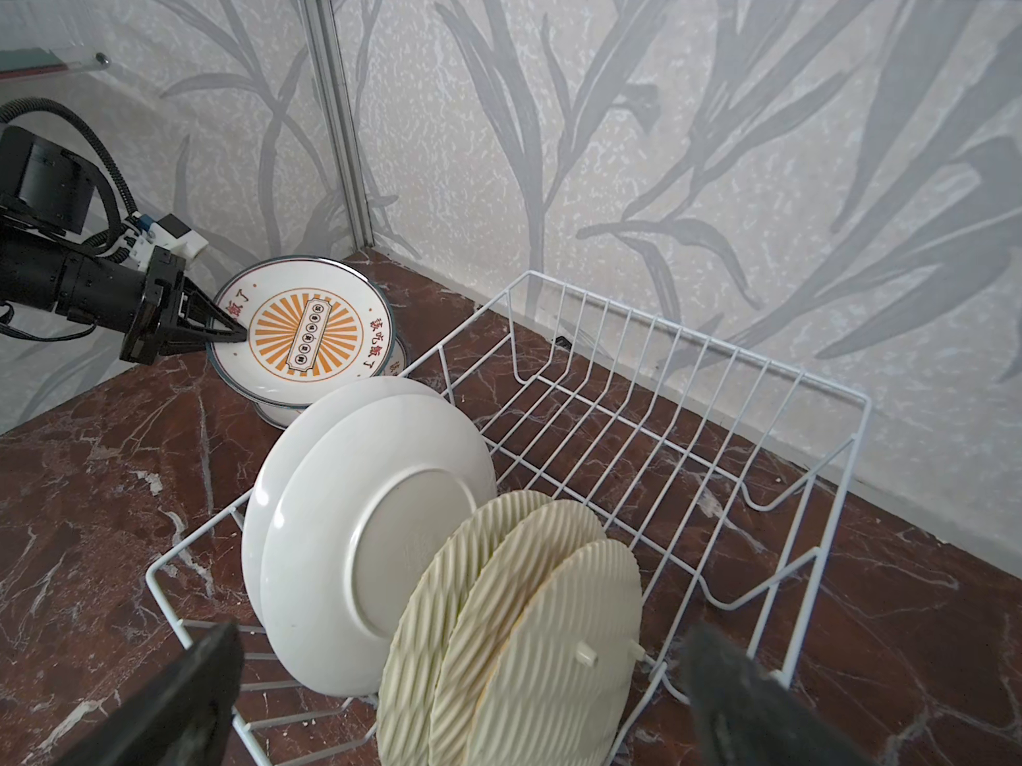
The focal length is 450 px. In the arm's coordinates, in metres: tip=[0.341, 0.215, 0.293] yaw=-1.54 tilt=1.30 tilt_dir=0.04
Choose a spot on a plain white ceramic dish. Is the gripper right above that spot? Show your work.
Plain white ceramic dish: pixel (395, 476)
Where the gripper would land: below the image
Error right in the image: about -0.049 m
Error up in the image: about 0.142 m
Image right, in the arm's axes = (cos(yaw), sin(yaw)) = (cos(-1.54), sin(-1.54)) = (0.031, -1.000)
Image up, in the arm's axes = (-sin(yaw), cos(yaw)) = (1.000, 0.031)
Move = error right * image right + error up * image up = -0.049 * (0.031, -1.000) + 0.142 * (1.000, 0.031) = (0.140, 0.053) m
Goal = tip + move = (0.341, 0.215) + (0.140, 0.053) = (0.481, 0.268) m
Length of the move = sqrt(0.140^2 + 0.053^2) = 0.150 m
Lined up (within 0.02 m)? 0.150 >= 0.02, so no
